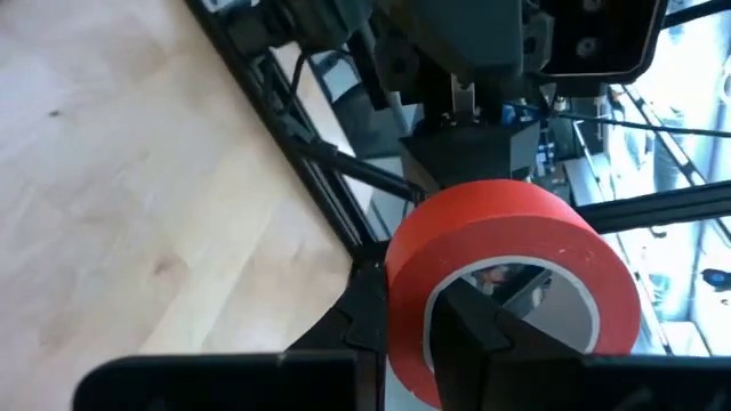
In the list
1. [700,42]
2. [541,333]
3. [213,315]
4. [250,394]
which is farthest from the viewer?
[700,42]

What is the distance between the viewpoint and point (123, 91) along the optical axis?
29.4 cm

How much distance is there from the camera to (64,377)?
227 millimetres

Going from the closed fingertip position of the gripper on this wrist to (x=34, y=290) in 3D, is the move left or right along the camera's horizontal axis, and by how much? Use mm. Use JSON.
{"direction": "left", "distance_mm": 212}

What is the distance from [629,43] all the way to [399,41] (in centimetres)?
9.9

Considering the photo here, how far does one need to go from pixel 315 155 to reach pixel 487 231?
40.6 cm

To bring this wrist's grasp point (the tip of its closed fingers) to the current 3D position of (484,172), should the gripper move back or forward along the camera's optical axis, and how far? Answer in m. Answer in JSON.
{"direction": "forward", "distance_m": 0.023}

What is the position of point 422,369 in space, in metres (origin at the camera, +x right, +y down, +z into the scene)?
(0.014, 0.040, 0.093)

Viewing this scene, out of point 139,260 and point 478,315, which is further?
point 139,260

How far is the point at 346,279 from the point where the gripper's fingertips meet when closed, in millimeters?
469

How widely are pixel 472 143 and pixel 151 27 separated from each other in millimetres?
326

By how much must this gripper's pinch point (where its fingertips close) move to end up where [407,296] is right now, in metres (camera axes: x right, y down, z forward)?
(-0.001, 0.002, -0.022)

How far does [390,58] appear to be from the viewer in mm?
167

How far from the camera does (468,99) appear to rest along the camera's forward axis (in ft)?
0.52

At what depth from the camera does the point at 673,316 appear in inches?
161.30

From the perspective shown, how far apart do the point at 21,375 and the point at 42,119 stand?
0.16 metres

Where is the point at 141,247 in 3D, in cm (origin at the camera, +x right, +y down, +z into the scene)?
(-17.7, 2.9, 28.6)

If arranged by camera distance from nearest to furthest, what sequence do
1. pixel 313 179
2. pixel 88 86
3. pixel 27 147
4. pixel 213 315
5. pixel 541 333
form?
pixel 541 333 → pixel 27 147 → pixel 88 86 → pixel 213 315 → pixel 313 179

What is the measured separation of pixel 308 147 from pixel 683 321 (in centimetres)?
521.6

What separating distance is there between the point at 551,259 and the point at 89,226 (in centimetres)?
29.1

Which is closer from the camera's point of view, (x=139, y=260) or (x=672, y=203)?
(x=139, y=260)

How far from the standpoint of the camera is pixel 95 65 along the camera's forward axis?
0.908 feet

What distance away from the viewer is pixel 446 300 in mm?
81

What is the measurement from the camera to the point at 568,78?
6.73 inches

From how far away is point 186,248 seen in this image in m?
0.32

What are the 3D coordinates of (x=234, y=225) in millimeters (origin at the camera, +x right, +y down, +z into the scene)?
(-137, 17, 379)

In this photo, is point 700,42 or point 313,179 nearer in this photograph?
point 313,179
